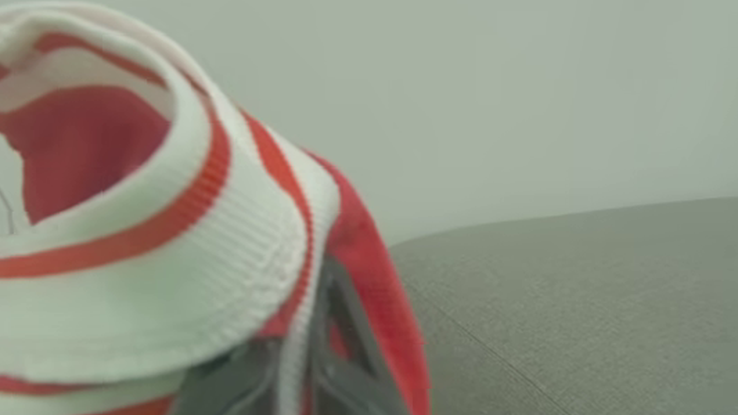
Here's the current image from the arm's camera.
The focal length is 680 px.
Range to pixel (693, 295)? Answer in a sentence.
The distance between the lens and pixel (693, 295) is 0.678 metres.
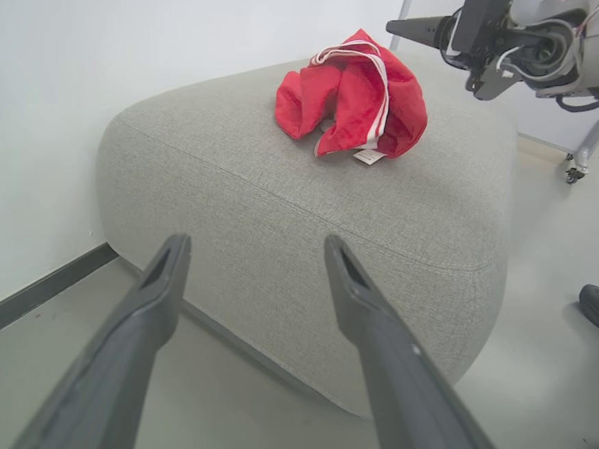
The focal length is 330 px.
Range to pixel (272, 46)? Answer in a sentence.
The distance between the lens and pixel (272, 46) is 0.817 metres.
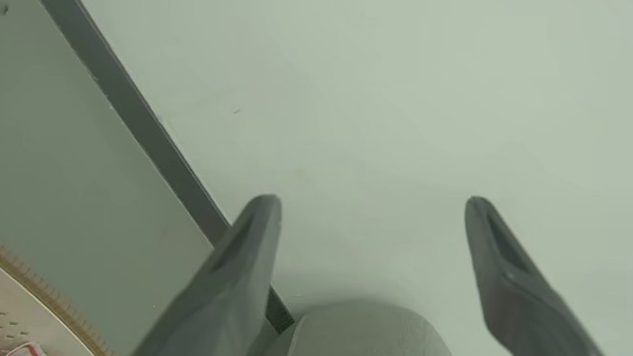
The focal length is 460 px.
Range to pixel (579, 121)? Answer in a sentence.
The distance between the lens and pixel (579, 121) is 0.576 metres.
